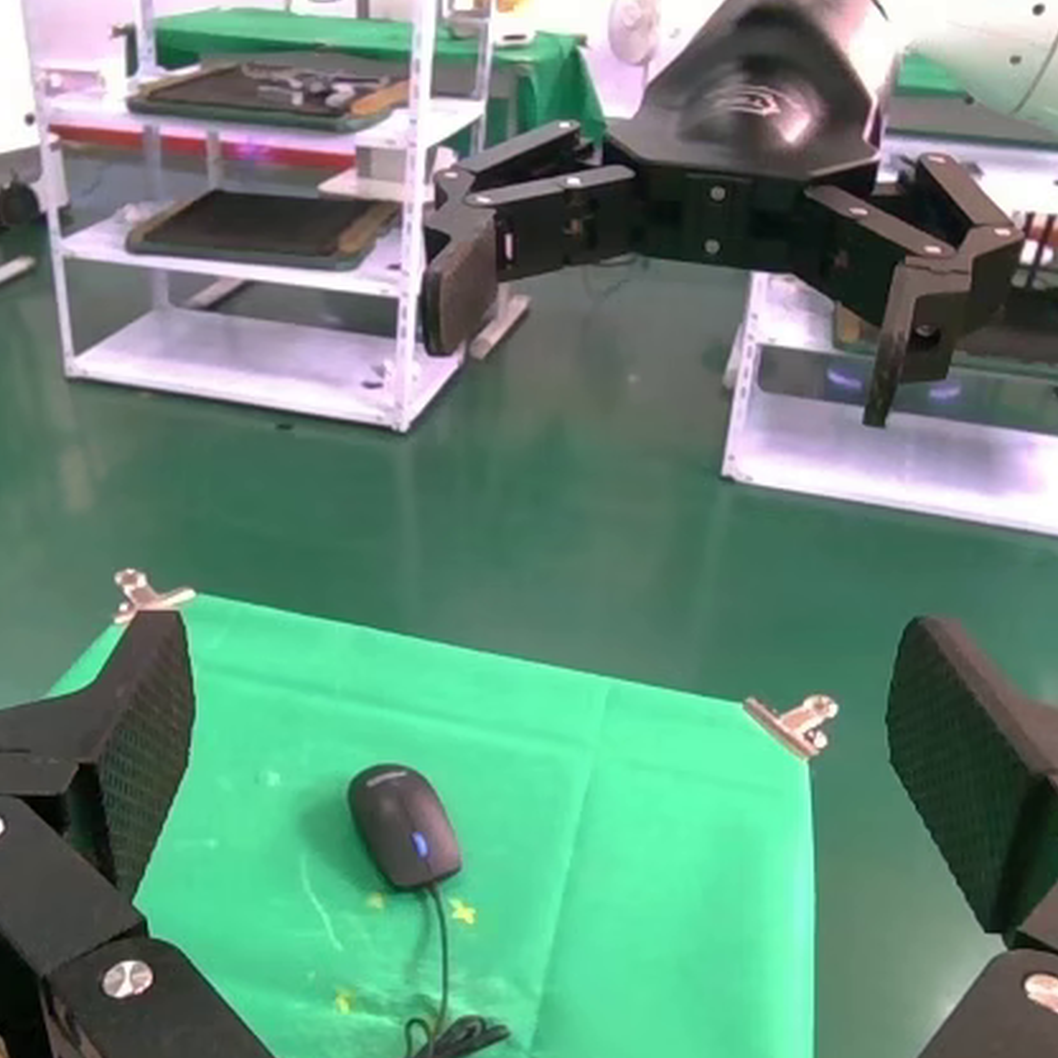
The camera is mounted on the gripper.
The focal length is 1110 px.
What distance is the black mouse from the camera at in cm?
73.6 cm

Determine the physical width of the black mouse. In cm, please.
5.3 cm

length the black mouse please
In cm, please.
9.2 cm

